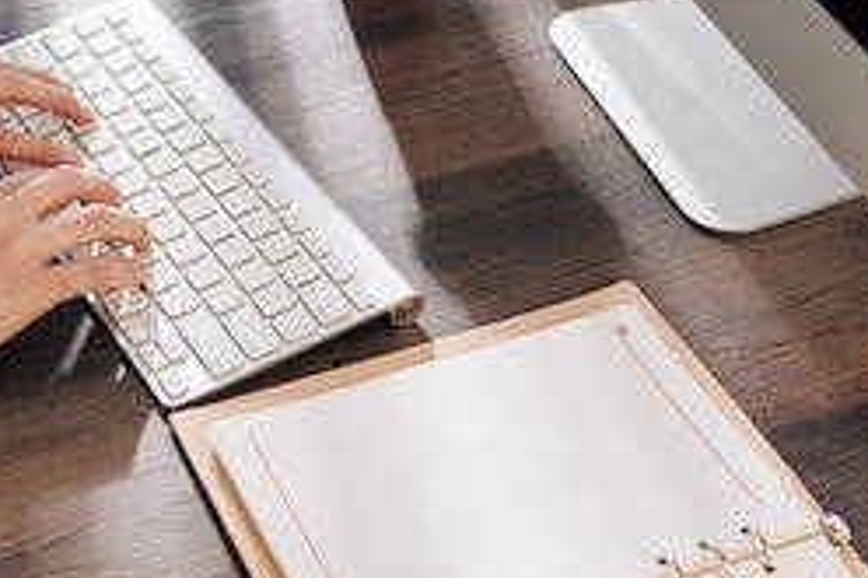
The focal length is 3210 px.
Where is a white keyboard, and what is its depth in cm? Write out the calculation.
Position in the image: (208, 208)
Endpoints: (75, 15), (302, 348)
Apparent size = √((302 − 75)² + (348 − 15)²) = 403 px
Physical size ≈ 17.2 cm
Distance from the camera = focal length × physical size ÷ apparent size = 3210 × 17.2 ÷ 403 = 137.0 cm
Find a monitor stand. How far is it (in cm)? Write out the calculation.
Position in the image: (698, 113)
Endpoints: (575, 8), (817, 211)
Apparent size = √((817 − 575)² + (211 − 8)²) = 316 px
Physical size ≈ 14.2 cm
Distance from the camera = focal length × physical size ÷ apparent size = 3210 × 14.2 ÷ 316 = 144.2 cm
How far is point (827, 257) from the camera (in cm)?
135.6
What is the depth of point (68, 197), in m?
1.350
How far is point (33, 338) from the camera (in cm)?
133.1
